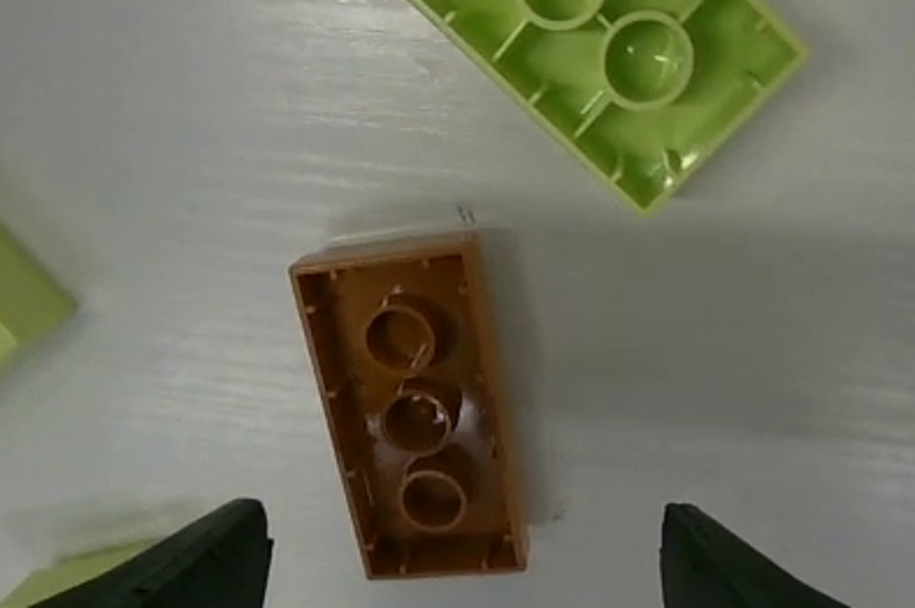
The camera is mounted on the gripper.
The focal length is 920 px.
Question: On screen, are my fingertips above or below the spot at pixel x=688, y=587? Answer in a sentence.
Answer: In the picture, the fingertips are above the spot at pixel x=688, y=587.

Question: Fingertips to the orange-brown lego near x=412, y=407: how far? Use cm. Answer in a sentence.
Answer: From the fingertips, the distance to the orange-brown lego near x=412, y=407 comes to 2.8 cm.

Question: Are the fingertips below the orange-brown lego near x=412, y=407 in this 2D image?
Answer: Yes.

